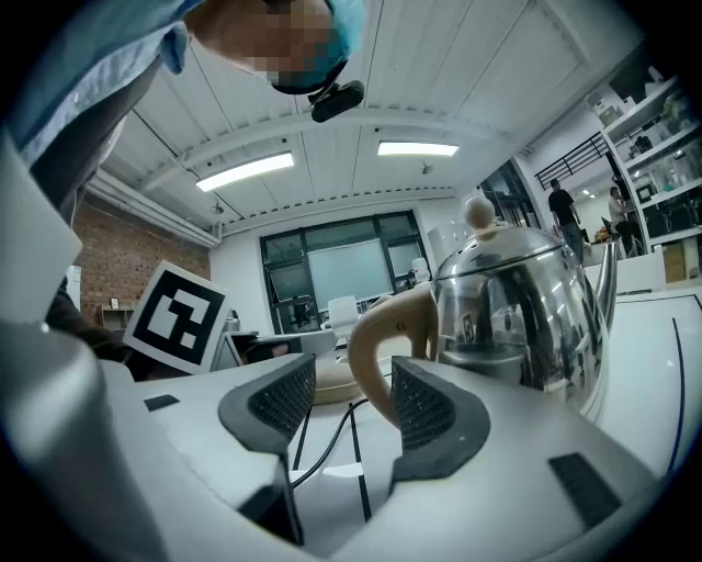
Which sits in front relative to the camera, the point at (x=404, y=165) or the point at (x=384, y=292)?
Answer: The point at (x=404, y=165)
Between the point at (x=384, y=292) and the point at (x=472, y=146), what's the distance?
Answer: 10.8 feet
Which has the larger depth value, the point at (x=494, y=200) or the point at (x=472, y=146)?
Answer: The point at (x=494, y=200)
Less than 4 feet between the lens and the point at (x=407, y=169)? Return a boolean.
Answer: False
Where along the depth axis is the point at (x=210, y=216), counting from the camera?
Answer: 8.1 feet
